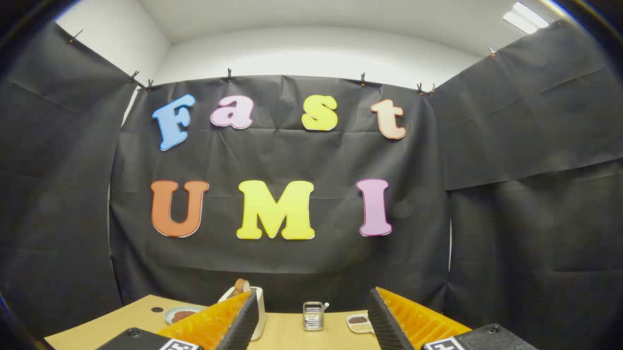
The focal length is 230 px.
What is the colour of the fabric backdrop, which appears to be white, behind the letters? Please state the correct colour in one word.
Black
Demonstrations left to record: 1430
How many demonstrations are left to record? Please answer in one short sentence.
There are 1430 demonstrations left to record.
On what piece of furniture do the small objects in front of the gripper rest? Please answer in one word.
Table
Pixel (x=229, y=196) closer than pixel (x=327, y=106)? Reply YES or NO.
YES
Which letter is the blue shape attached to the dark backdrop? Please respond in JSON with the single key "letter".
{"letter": "F"}
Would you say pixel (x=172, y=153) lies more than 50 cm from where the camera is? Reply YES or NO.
YES
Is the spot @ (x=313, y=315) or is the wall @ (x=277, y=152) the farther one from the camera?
wall
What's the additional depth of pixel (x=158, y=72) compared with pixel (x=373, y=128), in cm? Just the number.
18.5
